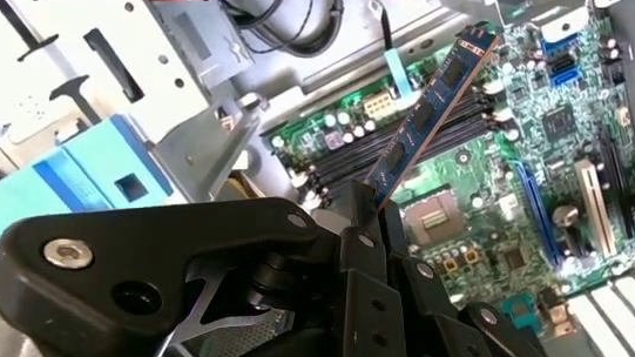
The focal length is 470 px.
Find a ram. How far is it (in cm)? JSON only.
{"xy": [434, 108], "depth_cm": 14.7}
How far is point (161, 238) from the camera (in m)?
0.082
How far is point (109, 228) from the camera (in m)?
0.078
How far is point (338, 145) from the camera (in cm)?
33.6
